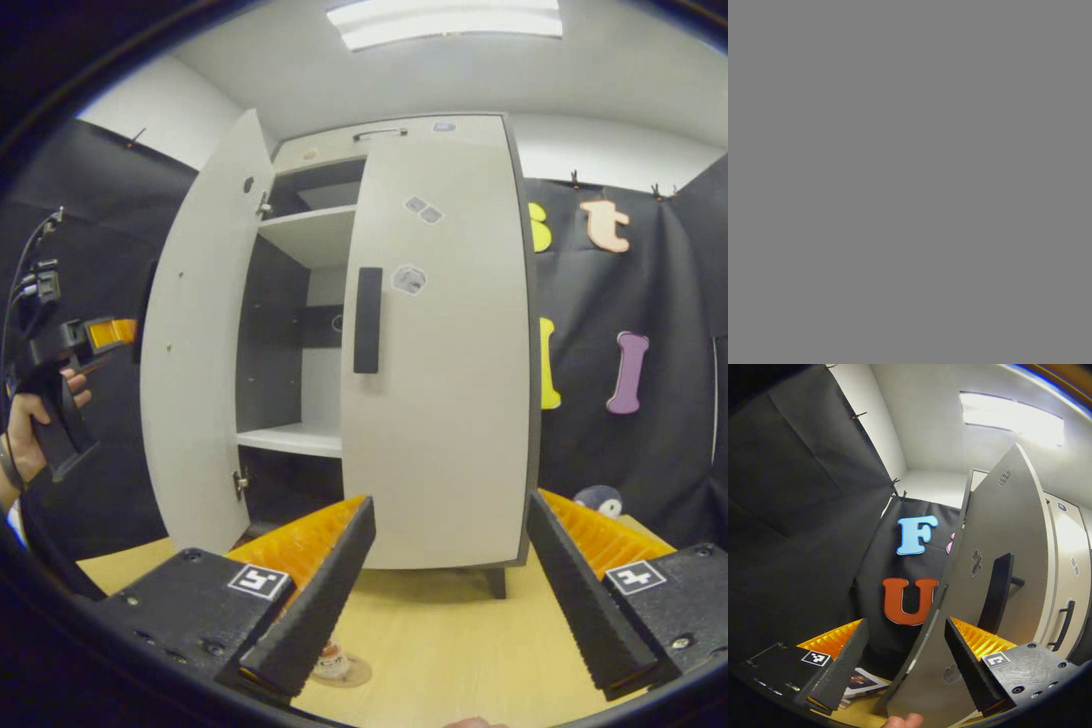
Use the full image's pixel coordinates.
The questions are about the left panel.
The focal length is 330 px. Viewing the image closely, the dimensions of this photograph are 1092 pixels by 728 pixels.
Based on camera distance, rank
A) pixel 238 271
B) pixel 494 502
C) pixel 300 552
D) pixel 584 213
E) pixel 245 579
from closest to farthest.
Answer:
1. pixel 245 579
2. pixel 300 552
3. pixel 494 502
4. pixel 238 271
5. pixel 584 213

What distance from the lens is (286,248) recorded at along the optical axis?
683 mm

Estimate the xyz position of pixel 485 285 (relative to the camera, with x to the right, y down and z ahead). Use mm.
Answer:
(161, -123, 405)

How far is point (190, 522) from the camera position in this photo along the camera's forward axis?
409mm

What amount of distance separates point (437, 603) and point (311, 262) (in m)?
0.869

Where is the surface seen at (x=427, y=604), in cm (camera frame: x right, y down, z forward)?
(7.7, 47.0, 40.8)

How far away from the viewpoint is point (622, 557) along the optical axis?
6.1cm

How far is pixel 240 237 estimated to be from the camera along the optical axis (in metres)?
0.534

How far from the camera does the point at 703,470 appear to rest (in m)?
0.573

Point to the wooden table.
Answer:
(440, 632)

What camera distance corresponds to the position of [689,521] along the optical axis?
56.7 cm

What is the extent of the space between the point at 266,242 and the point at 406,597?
0.819m

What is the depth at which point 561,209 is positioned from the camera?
0.852 meters

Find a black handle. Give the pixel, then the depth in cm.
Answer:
[367,320], 42.0 cm

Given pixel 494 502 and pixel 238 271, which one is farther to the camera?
pixel 238 271

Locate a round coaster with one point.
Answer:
(351,671)

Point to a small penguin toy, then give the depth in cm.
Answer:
(603,498), 40.2 cm

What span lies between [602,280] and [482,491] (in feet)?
2.805

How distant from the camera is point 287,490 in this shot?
0.729 m

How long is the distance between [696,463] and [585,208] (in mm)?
1108
